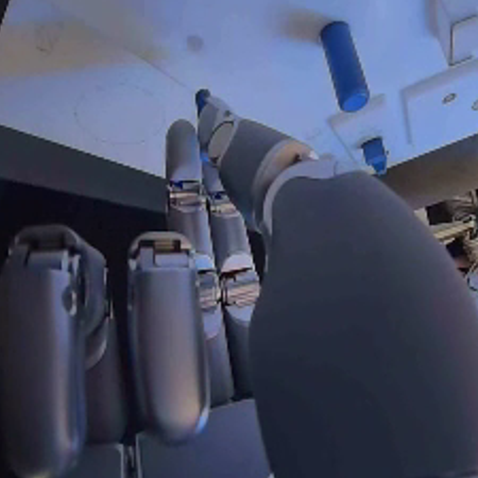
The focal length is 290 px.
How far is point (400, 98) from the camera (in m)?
0.221
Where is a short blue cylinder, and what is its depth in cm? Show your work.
Pixel: (343, 64)
Edges: (333, 24), (356, 108)
Apparent size = sqrt((356 - 333)^2 + (108 - 24)^2) = 87 px
Actual size: about 3.9 cm
Depth = focal length * actual size / apparent size = 290 * 3.9 / 87 = 13.0 cm
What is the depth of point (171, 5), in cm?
11.4
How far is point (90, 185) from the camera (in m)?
0.235
